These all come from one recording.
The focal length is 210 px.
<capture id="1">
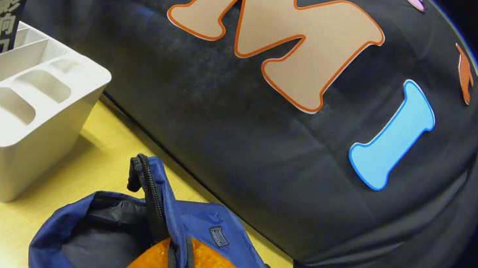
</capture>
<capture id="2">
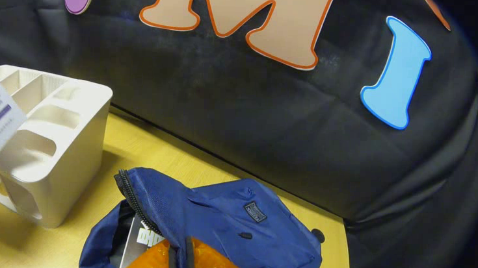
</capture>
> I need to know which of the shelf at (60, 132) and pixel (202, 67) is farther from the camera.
pixel (202, 67)
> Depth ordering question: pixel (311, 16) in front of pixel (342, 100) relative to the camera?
yep
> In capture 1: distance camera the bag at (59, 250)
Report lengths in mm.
150
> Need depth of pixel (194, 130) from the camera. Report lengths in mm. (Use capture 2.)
519
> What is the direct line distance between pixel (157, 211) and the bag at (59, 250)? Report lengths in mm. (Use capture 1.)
201
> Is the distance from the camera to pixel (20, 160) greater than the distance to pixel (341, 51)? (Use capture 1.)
nope
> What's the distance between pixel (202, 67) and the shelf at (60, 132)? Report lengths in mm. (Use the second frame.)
310
